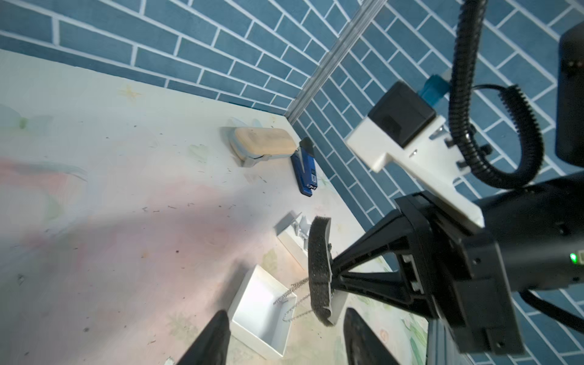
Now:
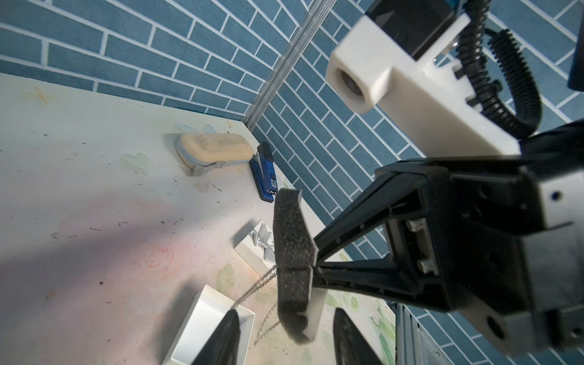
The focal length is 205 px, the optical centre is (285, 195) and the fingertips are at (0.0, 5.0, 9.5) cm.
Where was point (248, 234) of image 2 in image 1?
[290, 224]
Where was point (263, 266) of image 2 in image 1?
[302, 255]
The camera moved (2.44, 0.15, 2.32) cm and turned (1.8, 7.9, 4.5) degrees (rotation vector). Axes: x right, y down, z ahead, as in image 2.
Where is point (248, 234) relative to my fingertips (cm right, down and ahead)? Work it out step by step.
Same point in image 1: (290, 224)
Lens distortion: small
Without the rotation = (290, 224) rotated by (-1.8, -7.9, -4.5) degrees = (264, 231)
Parallax in x = 264 - 248 = 16 px
Pixels from centre = 264 - 285 = -21 px
Depth = (focal length · move right - pixels from centre · move ahead) / parallax = (205 · 2.44 - (-21) · 2.32) / 16 = (500.2 - (-48.72)) / 16 = 548.92 / 16 = 34.3 cm
Right of the camera ≈ -6.2 cm
Down from the camera ≈ 6.1 cm
Offset = (right, down, depth) - fingertips = (-6.2, 6.1, 34.3) - (0.0, 5.0, 9.5) = (-6.2, 1.1, 24.8) cm
Between the fingers? no
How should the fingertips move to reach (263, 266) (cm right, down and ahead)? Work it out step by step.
Same point in image 1: (302, 255)
Lens distortion: small
Without the rotation = (302, 255) rotated by (-1.8, -7.9, -4.5) degrees = (279, 261)
Parallax in x = 279 - 263 = 16 px
Pixels from centre = 279 - 285 = -6 px
Depth = (focal length · move right - pixels from centre · move ahead) / parallax = (205 · 2.44 - (-6) · 2.32) / 16 = (500.2 - (-13.92)) / 16 = 514.12 / 16 = 32.1 cm
Right of the camera ≈ -3.5 cm
Down from the camera ≈ 10.4 cm
Offset = (right, down, depth) - fingertips = (-3.5, 10.4, 32.1) - (0.0, 5.0, 9.5) = (-3.5, 5.4, 22.6) cm
Between the fingers? no
